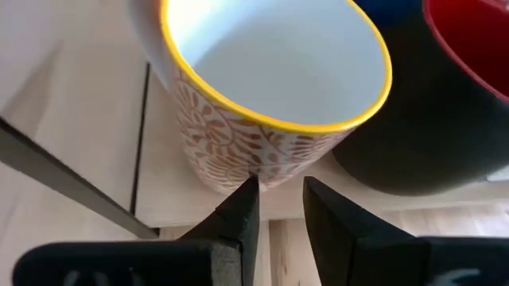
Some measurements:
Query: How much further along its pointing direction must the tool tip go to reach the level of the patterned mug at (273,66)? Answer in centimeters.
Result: 3.7 centimeters.
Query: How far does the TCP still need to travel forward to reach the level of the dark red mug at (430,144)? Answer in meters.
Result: 0.022 meters.
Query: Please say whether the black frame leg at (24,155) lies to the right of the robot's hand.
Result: No.
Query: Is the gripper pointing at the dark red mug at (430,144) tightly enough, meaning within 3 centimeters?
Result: No.
